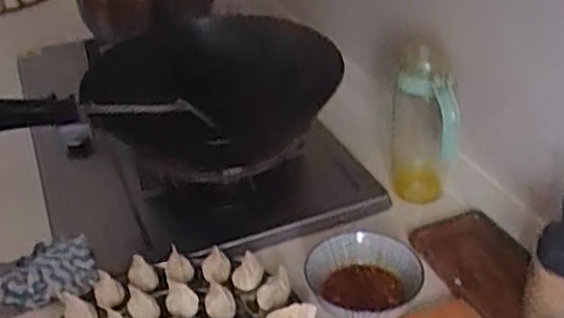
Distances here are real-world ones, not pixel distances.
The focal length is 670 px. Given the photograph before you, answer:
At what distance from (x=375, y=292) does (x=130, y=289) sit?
10.28 inches

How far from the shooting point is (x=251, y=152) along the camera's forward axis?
859 mm

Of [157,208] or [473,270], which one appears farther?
[157,208]

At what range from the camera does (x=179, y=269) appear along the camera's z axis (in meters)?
0.723

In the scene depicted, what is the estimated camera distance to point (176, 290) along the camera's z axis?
0.686m

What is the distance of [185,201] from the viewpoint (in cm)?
92.8

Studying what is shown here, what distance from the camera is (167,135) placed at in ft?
2.851

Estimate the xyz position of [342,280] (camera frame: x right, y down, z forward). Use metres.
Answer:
(0.066, 0.133, 0.740)

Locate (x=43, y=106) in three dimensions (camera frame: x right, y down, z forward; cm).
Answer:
(-27.1, -5.9, 75.4)

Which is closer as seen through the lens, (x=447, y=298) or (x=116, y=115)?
(x=447, y=298)

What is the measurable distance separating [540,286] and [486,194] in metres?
0.238

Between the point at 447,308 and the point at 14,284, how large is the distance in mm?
464

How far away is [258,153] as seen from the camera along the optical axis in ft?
2.818

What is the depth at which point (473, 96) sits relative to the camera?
113.8cm

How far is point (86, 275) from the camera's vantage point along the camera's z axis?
0.751 meters

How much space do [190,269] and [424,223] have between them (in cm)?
31.8

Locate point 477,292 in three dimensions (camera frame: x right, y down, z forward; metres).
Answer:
(0.222, 0.152, 0.772)

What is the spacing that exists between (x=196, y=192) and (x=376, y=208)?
0.244 meters

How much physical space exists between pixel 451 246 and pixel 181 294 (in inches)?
13.16

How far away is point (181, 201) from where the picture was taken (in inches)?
36.57

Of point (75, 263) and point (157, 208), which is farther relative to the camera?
point (157, 208)

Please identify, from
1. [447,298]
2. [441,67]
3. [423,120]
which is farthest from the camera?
[423,120]

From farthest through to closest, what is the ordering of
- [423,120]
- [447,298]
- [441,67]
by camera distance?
[423,120], [441,67], [447,298]
